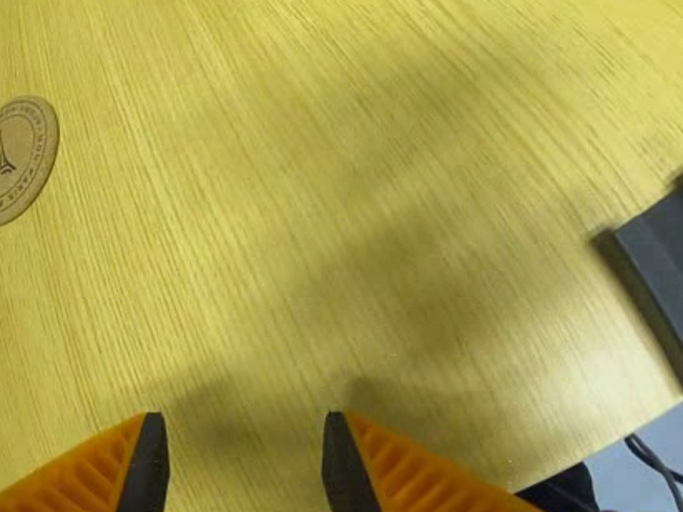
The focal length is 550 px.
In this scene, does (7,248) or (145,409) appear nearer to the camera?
(145,409)

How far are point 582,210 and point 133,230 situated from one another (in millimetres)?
212

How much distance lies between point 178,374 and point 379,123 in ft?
0.518

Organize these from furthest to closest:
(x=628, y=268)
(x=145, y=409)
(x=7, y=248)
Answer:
(x=7, y=248) > (x=145, y=409) > (x=628, y=268)

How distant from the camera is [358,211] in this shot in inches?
8.77

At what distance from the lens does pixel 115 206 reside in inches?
10.43

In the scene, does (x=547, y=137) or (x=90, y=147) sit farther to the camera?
(x=90, y=147)

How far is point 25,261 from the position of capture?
0.915ft

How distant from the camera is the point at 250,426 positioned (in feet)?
0.709

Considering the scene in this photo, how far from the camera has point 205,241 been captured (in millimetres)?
244

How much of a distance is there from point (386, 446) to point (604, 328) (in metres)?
0.099

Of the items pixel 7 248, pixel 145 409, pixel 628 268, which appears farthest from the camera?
pixel 7 248

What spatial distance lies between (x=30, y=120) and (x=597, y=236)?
34.0 centimetres

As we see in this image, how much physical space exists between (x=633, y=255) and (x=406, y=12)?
0.166m

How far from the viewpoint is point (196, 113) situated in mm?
262

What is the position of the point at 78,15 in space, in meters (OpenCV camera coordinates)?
(-0.188, -0.201, 0.319)

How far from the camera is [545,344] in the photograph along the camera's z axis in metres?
0.186

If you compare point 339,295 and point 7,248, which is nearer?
point 339,295

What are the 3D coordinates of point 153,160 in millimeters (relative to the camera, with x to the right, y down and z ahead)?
(-99, -57, 264)

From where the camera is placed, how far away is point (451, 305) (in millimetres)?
202

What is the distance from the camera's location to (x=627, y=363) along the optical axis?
0.174m

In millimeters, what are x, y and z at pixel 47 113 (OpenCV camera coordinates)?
(-190, -104, 296)

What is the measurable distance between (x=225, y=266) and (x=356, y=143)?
0.086 metres
